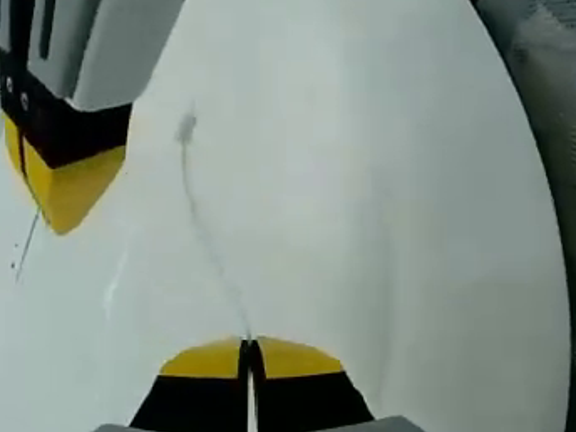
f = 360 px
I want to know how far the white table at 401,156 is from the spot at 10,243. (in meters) Close to 0.576 m.
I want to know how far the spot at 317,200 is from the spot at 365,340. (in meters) Close to 0.097 m.
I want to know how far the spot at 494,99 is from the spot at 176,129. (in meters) Close to 0.295 m.
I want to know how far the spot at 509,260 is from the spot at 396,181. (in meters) Close to 0.087 m.
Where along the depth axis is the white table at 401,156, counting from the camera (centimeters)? Somewhere near 21.9 cm.
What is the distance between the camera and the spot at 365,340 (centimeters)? That's 18.3 cm.
